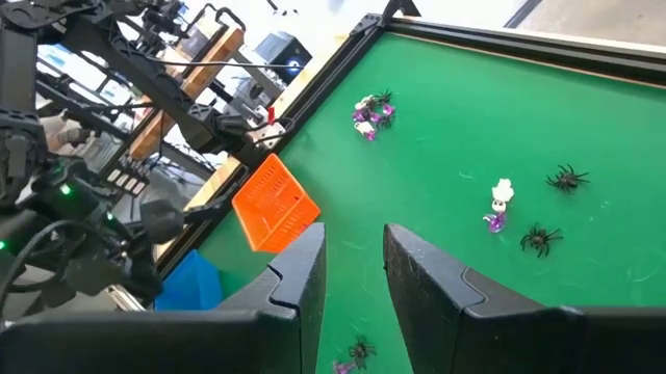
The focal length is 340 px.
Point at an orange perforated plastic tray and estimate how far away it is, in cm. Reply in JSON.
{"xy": [276, 209], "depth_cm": 59.3}
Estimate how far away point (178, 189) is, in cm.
192.6
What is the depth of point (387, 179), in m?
0.465
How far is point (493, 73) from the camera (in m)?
0.438
